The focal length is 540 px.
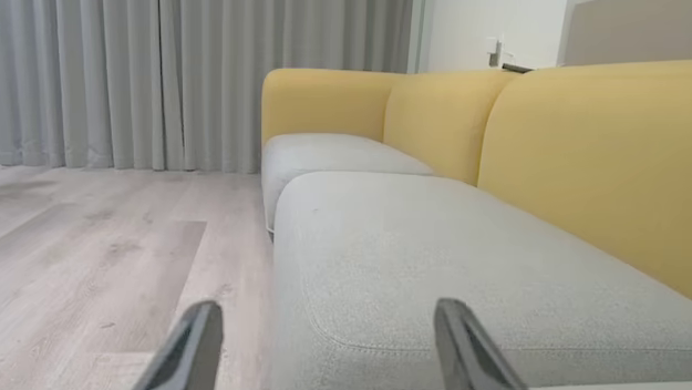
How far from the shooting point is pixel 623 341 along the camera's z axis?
0.596 metres

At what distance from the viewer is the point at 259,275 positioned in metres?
1.682

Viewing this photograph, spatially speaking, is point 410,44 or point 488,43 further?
point 410,44

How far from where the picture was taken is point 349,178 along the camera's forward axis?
1413 millimetres

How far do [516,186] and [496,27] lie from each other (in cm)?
114.7

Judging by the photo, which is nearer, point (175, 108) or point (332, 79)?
point (332, 79)

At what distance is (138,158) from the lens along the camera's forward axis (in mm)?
3489

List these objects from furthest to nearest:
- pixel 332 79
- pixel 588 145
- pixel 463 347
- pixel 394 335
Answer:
pixel 332 79 → pixel 588 145 → pixel 394 335 → pixel 463 347

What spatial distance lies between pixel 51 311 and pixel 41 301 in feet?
0.247

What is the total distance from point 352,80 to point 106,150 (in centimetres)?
169.6

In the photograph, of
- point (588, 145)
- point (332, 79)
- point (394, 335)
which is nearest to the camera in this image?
point (394, 335)

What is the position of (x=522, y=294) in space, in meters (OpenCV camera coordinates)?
(0.215, 0.122, 0.660)

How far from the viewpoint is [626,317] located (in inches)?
24.94

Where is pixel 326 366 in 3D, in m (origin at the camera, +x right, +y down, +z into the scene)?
(-0.021, 0.181, 0.557)

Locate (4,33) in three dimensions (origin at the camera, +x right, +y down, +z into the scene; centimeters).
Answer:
(-202.4, -95.8, 325.0)

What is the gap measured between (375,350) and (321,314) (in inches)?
3.69

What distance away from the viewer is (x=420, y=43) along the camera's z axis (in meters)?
3.402

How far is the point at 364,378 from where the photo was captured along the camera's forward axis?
54.0cm

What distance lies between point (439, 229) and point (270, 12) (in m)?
2.895

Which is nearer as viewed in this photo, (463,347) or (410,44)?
(463,347)

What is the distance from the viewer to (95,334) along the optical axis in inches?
47.68

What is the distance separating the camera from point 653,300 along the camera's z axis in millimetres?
688

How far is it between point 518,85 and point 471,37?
3.825 feet
